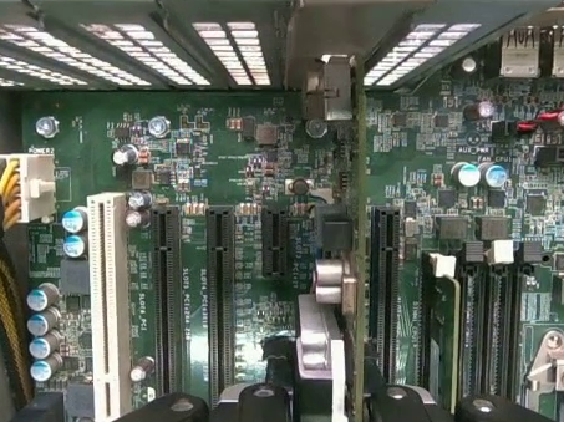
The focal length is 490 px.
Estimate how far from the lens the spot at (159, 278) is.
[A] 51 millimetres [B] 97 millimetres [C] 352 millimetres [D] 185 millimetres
D

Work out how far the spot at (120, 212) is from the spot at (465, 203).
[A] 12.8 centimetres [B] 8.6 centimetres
A

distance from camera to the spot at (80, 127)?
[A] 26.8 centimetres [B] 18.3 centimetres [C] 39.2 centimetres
B

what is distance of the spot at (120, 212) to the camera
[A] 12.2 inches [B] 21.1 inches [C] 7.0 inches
C

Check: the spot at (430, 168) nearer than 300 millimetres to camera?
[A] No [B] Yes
B

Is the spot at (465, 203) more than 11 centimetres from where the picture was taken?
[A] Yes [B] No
A

